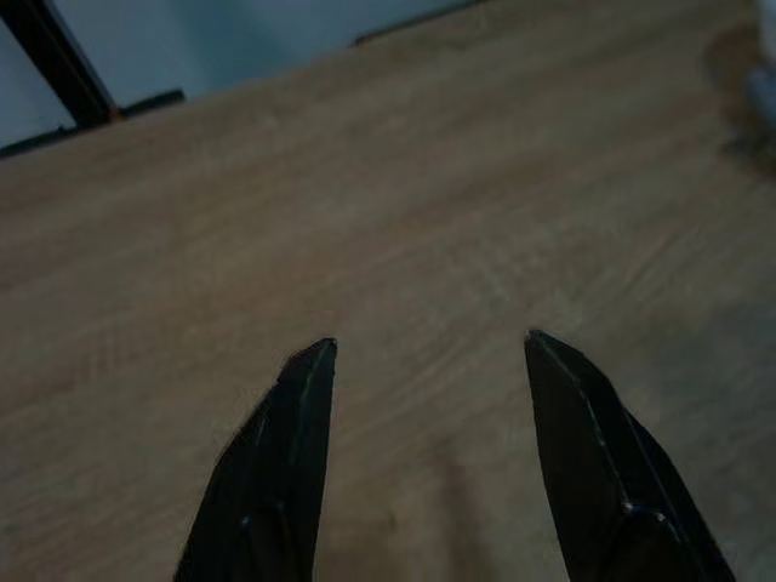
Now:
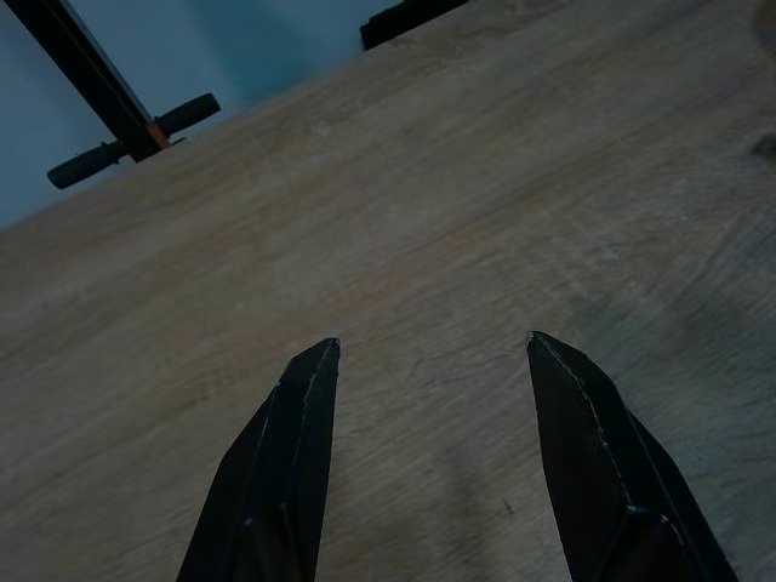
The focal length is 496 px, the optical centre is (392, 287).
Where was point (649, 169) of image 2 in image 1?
[588, 181]
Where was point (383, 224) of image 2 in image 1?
[311, 215]
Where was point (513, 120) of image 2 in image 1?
[460, 126]
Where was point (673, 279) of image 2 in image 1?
[598, 290]
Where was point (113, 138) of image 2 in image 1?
[73, 124]
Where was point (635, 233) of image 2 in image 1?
[566, 242]
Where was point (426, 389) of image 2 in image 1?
hidden
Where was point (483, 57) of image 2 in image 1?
[440, 66]
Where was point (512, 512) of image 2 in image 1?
[392, 525]
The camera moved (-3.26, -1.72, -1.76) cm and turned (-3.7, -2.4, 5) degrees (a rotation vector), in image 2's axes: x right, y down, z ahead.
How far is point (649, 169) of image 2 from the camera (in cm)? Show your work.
Match in image 1: (588, 181)
Lens distortion: small
Without the rotation = (588, 181) rotated by (3.7, 2.4, -5) degrees = (604, 127)
Shift in x = 604 - 649 = -45 px
Pixels from centre = 604 - 392 = 212 px
Depth = (focal length × move right - pixels from centre × move ahead) / shift = (496 × (-3.26) - 212 × (-1.76)) / (-45) = (-1616.96 - (-373.12)) / (-45) = -1243.84 / (-45) = 27.6 cm
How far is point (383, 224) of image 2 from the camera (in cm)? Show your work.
Match in image 1: (311, 215)
Lens distortion: small
Without the rotation = (311, 215) rotated by (3.7, 2.4, -5) degrees = (324, 189)
Shift in x = 324 - 383 = -59 px
Pixels from centre = 324 - 392 = -68 px
Depth = (focal length × move right - pixels from centre × move ahead) / shift = (496 × (-3.26) - (-68) × (-1.76)) / (-59) = (-1616.96 - 119.68) / (-59) = -1736.64 / (-59) = 29.4 cm
